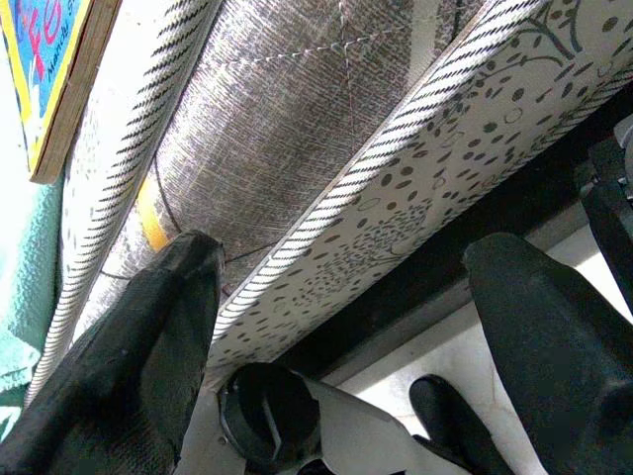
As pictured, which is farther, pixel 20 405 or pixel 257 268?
pixel 20 405

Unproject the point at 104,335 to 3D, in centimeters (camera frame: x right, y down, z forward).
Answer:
(-3.3, 1.6, 6.1)

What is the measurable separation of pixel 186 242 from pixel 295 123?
53mm

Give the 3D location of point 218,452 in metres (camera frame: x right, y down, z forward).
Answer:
(-0.058, 0.129, 0.233)

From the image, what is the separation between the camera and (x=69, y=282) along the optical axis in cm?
17.9

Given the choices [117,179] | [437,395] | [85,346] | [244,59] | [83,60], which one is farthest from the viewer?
[437,395]

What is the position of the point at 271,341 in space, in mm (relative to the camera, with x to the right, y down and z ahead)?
(-33, 79, 294)

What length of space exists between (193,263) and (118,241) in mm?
103

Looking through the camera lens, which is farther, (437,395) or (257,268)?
(437,395)

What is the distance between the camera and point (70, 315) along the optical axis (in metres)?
0.197

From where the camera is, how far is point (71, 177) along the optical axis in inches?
7.90

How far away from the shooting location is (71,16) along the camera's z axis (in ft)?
0.494

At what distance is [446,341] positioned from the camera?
22.36 inches

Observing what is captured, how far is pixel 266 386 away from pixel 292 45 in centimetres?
22.2

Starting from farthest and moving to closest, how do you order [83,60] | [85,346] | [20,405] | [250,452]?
[20,405] > [250,452] > [83,60] > [85,346]

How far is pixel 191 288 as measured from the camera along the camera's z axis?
0.246 ft

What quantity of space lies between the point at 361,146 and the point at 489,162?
0.336ft

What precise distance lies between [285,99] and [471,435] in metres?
0.560

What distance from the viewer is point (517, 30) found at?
0.341 ft

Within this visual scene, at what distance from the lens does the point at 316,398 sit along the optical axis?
0.288 m

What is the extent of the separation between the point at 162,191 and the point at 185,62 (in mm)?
47

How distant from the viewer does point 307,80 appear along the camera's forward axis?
4.34 inches

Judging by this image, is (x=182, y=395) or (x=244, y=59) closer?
(x=182, y=395)
